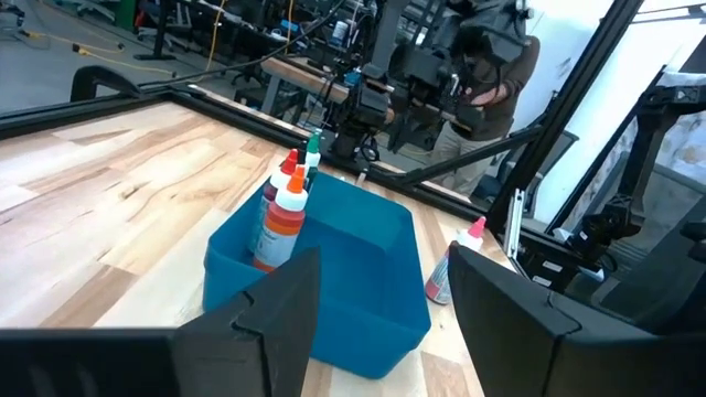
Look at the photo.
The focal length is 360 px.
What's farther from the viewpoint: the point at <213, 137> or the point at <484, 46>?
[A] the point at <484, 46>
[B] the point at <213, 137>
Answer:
B
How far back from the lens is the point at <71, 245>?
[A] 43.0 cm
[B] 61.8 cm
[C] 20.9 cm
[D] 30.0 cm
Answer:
D
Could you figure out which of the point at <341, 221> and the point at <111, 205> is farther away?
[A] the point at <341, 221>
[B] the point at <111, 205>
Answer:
A
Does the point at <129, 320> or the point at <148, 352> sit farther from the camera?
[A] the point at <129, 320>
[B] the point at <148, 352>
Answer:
A
